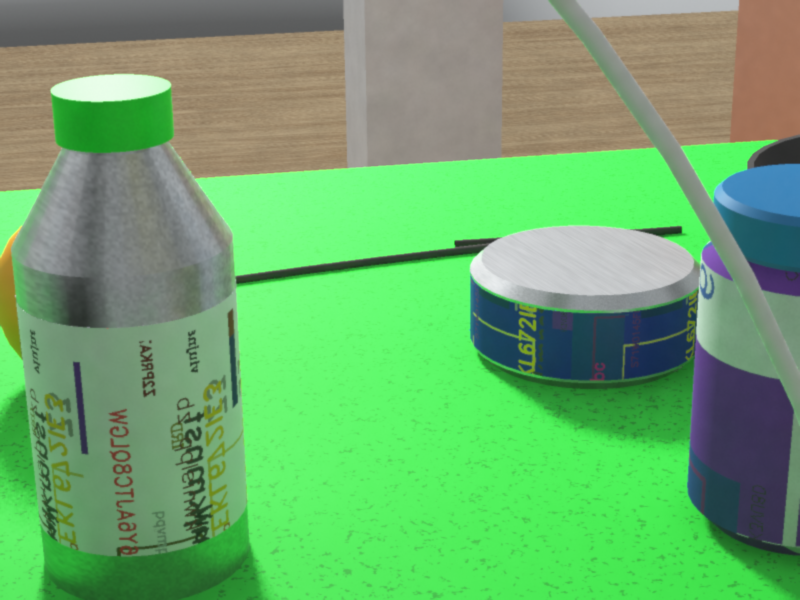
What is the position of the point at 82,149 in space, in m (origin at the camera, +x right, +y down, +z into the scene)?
(-0.079, -0.037, 0.382)

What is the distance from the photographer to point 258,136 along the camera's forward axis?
3.74 metres

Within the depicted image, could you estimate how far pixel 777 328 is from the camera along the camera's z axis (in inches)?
10.42

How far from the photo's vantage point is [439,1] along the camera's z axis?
2779 millimetres

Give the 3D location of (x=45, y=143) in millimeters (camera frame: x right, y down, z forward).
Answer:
(-851, -376, 3704)

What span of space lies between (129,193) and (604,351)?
0.21m

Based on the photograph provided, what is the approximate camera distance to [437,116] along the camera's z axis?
112.35 inches

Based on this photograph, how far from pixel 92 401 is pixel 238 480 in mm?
52

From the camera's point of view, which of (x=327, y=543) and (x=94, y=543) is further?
(x=327, y=543)

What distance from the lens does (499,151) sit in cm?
290.2

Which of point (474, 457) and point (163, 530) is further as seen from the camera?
point (474, 457)

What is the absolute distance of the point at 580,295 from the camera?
52.7cm

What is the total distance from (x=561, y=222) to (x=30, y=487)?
0.32m

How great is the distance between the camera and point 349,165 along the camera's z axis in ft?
10.06

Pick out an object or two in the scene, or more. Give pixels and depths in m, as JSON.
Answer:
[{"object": "bottle", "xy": [131, 354], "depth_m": 0.386}]

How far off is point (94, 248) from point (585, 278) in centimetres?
21.5

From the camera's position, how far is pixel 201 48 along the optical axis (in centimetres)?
474.5

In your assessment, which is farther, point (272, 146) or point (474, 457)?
point (272, 146)
